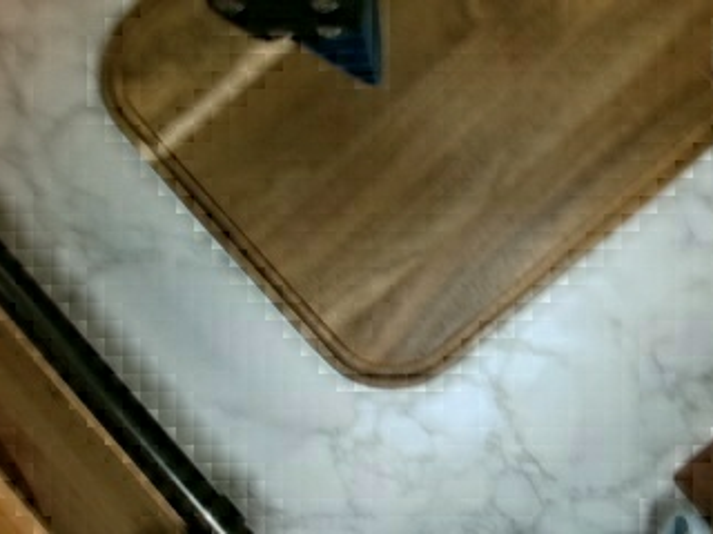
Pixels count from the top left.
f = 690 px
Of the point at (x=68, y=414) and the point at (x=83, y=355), the point at (x=83, y=355) is higher.
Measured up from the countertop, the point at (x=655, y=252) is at 0 mm.
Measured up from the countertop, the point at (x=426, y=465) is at 0 mm.
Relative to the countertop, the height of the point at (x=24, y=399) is 63 mm.
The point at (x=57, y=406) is 43 mm above the countertop.
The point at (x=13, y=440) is 93 mm above the countertop.
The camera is 437 mm above the countertop.
